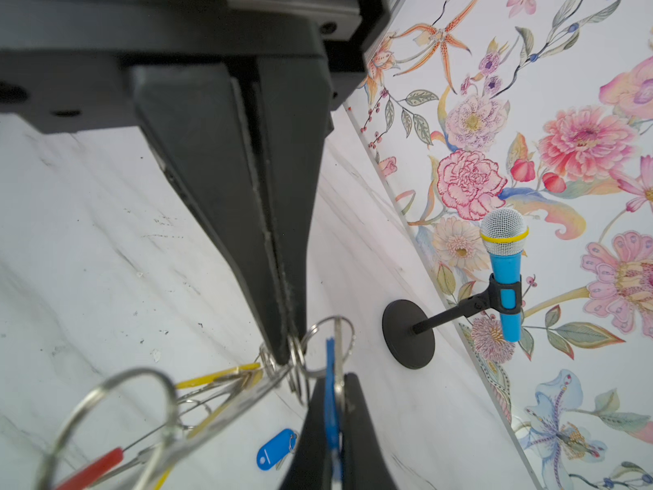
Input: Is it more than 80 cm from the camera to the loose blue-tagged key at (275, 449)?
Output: no
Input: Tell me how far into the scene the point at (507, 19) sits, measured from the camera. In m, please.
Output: 0.483 m
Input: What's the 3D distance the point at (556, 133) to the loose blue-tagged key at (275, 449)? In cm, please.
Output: 62.1 cm
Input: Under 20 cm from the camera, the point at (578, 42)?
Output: no
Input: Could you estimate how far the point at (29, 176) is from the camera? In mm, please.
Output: 336 mm
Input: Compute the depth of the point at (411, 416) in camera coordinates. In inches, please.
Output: 17.4 in
